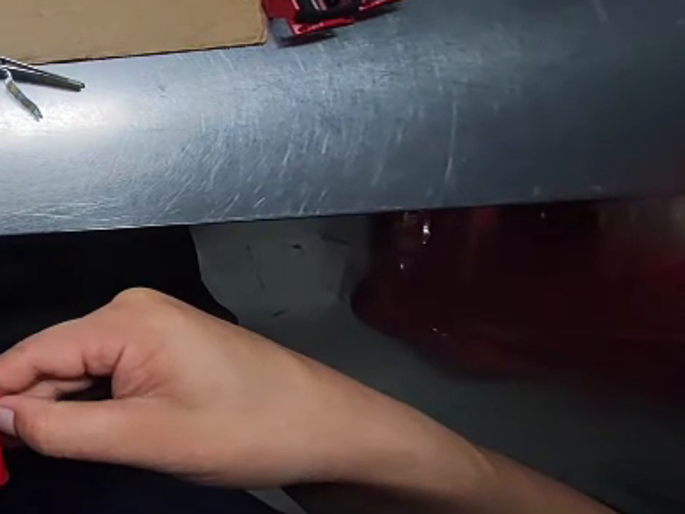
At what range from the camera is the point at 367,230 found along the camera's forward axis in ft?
4.63

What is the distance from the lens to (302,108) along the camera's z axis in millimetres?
370

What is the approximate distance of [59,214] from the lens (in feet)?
0.99

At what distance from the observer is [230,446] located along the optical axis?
0.648 ft

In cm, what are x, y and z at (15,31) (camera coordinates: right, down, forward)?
(-13.2, -16.3, 28.4)

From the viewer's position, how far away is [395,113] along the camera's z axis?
0.40 metres

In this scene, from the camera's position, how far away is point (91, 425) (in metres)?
0.19

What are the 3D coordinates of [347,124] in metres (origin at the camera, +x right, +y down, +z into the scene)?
(0.011, -0.093, 0.384)

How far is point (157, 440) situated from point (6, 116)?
0.22 meters

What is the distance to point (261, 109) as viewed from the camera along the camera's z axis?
35.9 cm

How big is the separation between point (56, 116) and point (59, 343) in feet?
0.59

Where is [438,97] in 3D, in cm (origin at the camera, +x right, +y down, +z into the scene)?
(4.9, -11.3, 41.0)

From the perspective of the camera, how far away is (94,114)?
1.016 ft

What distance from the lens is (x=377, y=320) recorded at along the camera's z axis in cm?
135.2

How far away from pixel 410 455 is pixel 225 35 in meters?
0.27
